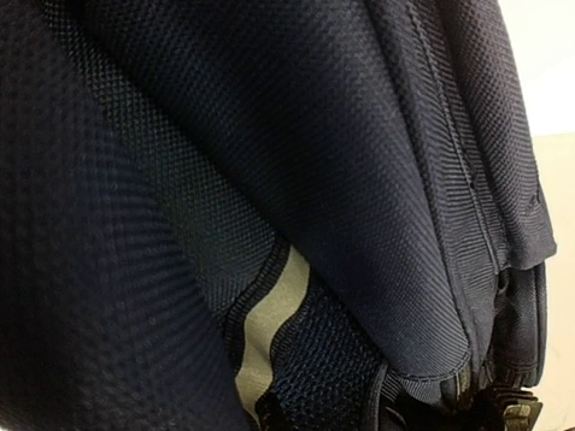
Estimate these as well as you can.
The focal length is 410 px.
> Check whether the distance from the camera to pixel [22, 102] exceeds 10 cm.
No
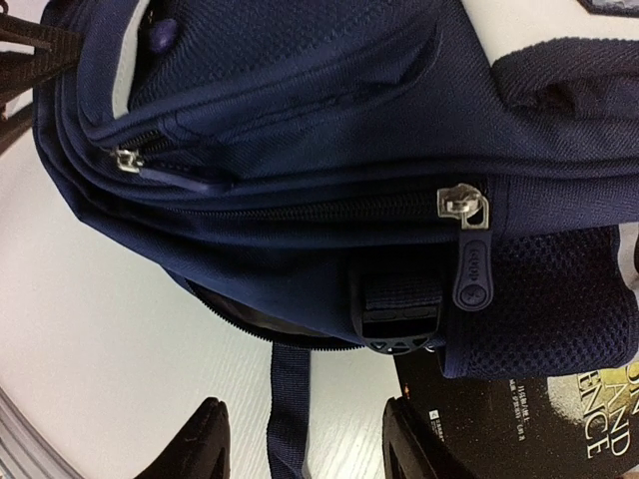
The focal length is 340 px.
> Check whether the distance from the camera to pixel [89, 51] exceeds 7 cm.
Yes
